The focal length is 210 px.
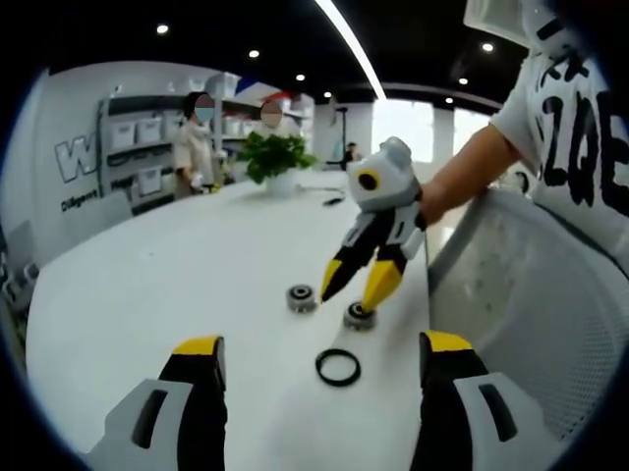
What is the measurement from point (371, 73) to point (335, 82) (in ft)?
4.746

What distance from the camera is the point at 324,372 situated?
0.604ft

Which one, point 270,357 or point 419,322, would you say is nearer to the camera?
point 270,357

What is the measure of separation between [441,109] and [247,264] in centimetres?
573.2

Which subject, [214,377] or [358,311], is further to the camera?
[358,311]

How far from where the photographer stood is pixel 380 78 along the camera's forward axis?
345.5cm

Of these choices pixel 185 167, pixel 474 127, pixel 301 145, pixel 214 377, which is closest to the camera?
pixel 214 377

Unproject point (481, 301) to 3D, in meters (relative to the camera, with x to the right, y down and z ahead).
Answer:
(0.211, 0.079, 0.205)

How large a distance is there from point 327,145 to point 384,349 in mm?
5005

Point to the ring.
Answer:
[336,368]

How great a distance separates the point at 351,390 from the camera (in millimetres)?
163

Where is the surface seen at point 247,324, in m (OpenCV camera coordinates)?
(-0.093, 0.107, 0.242)

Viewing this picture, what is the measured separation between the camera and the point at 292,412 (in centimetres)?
14.0

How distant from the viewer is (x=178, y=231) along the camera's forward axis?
0.539m

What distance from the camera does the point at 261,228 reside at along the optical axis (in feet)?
1.813

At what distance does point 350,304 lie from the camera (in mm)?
256

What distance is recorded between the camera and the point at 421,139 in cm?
426.0

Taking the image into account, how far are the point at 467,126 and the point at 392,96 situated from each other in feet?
6.734
